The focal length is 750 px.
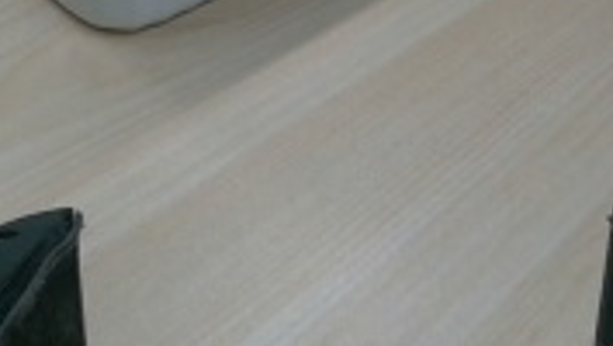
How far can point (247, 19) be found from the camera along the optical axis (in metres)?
0.26

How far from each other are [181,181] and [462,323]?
0.09 m

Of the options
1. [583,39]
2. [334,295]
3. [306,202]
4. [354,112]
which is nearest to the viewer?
[334,295]

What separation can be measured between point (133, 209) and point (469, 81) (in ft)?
0.39

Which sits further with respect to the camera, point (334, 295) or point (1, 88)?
point (1, 88)

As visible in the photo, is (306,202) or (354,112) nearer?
(306,202)

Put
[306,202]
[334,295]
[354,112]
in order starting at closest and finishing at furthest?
[334,295], [306,202], [354,112]

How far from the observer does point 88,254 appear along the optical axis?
19.1 cm

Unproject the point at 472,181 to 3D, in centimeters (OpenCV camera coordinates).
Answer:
(4.8, 0.3, 22.1)

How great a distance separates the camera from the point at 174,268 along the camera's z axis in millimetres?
191

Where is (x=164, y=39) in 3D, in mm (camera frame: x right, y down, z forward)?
(-48, -44, 252)

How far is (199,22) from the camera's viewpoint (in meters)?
0.26

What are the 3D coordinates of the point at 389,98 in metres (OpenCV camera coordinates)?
(0.026, -0.023, 0.241)

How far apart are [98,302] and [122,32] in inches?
4.15

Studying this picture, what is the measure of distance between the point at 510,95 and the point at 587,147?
3.0cm

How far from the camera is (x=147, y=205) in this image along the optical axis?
203mm

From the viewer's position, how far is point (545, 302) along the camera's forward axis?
19.4 cm

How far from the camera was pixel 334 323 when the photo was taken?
184mm

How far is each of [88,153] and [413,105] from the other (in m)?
0.10

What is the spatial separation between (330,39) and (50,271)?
7.38 inches

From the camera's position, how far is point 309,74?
0.25 m

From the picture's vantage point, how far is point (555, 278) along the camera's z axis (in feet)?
0.65

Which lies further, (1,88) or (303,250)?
(1,88)
